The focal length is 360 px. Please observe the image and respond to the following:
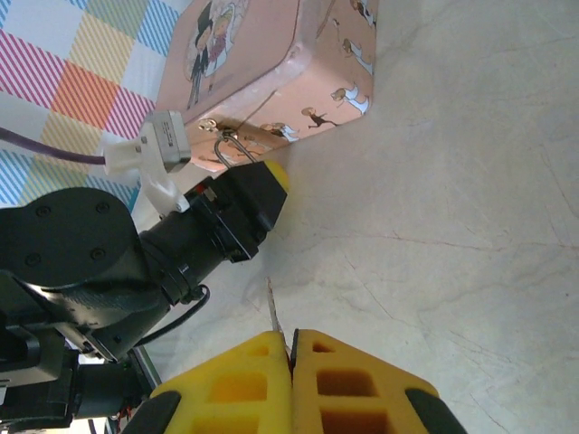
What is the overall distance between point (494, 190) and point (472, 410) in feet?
0.380

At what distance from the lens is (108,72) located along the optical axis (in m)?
0.638

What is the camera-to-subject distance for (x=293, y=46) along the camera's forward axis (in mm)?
231

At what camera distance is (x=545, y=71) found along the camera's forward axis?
19.2cm

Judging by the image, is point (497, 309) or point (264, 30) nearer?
point (497, 309)

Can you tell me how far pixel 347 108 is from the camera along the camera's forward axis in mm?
274

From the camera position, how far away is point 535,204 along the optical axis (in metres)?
0.180

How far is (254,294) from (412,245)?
16.0 centimetres

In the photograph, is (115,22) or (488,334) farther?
(115,22)

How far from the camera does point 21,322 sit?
191mm

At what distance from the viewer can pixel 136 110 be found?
0.681m

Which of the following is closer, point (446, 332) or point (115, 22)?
point (446, 332)

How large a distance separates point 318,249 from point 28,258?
18.9 centimetres

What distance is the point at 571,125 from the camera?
0.580 ft

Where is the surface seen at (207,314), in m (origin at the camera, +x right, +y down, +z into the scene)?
(-0.083, 0.102, 0.379)

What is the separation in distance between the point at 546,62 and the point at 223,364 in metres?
0.227

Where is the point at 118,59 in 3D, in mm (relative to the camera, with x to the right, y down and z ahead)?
(-304, -290, 641)
